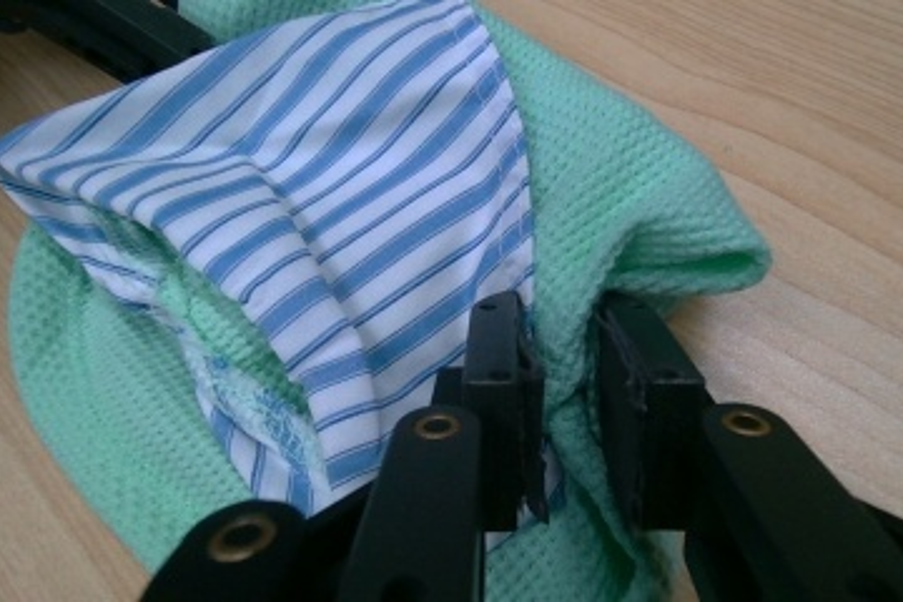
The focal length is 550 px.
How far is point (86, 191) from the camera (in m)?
0.092
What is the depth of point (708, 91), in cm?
14.0
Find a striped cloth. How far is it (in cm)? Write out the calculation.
Pixel: (302, 169)
Endpoints: (169, 322), (495, 55)
Apparent size = √((495 − 169)² + (322 − 55)²) = 421 px
Actual size ≈ 7.6 cm
Depth = focal length × actual size ÷ apparent size = 550 × 7.6 ÷ 421 = 9.9 cm
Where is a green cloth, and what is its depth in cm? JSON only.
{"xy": [645, 232], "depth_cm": 8.7}
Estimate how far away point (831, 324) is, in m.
0.113
